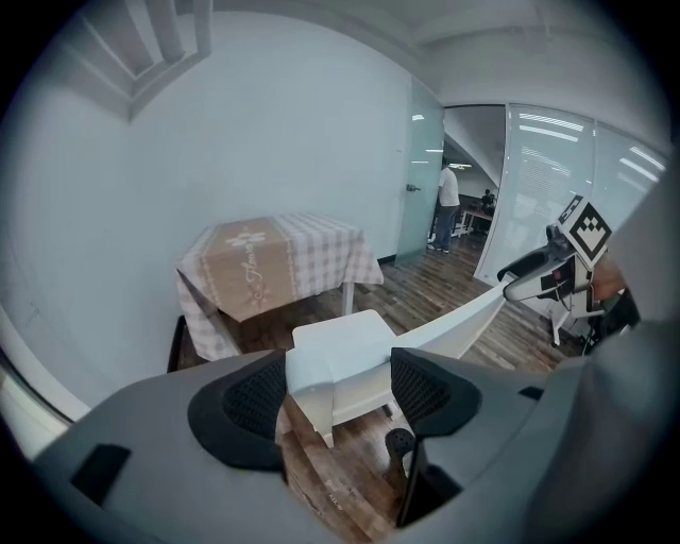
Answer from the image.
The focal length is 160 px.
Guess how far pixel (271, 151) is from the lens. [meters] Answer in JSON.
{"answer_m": 0.914}
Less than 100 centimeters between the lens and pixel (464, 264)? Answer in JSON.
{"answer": false}
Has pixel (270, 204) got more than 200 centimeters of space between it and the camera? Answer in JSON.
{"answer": false}
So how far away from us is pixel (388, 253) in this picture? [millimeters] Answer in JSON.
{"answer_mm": 2068}
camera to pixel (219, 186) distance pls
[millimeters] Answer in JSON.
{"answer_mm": 828}
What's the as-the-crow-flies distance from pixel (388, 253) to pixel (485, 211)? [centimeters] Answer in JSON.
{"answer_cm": 391.7}
